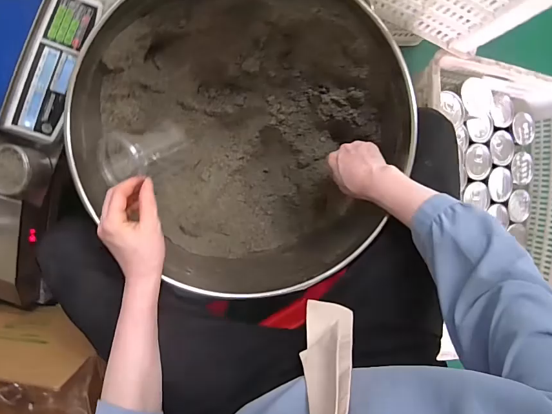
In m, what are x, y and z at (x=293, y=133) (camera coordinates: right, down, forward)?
(0.035, -0.137, 0.753)

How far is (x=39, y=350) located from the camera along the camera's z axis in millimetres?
556

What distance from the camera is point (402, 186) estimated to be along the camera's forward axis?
1.721 feet

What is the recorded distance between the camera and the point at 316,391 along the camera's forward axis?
0.39 metres

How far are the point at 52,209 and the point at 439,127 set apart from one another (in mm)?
786

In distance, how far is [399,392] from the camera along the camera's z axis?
318 mm

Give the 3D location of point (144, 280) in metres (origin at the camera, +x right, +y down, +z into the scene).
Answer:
(-0.157, 0.090, 0.459)

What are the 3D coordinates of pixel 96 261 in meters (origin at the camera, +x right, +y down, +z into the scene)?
(-0.237, 0.075, 0.495)

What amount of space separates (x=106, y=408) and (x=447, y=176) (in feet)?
1.85

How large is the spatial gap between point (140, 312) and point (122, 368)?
7.7 centimetres

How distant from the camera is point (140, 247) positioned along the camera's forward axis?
458 millimetres

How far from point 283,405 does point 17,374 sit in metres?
0.40

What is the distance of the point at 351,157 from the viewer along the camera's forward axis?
1.945ft

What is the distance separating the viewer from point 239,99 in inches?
29.08

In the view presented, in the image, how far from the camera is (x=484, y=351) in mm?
339

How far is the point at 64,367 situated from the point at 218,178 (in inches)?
18.91

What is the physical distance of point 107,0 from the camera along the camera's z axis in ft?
2.12
